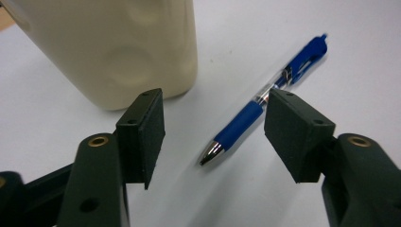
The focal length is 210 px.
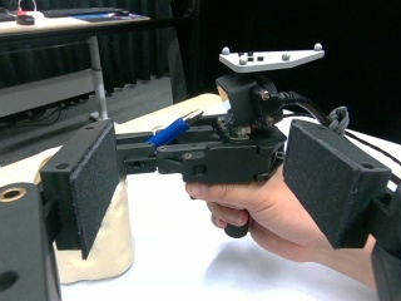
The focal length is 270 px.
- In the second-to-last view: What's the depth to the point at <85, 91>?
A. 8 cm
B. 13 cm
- B
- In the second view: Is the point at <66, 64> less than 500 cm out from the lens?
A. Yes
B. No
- A
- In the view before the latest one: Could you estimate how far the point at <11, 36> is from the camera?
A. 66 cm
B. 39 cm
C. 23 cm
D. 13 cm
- C
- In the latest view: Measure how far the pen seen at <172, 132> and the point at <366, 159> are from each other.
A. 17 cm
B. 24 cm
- A
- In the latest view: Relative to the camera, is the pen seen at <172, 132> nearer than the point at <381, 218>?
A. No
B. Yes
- A
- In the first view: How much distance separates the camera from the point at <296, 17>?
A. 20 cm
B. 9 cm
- A
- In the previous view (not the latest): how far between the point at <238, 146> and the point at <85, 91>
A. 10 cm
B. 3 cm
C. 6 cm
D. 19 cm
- A
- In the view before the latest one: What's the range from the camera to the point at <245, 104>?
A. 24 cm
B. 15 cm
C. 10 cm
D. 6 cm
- B
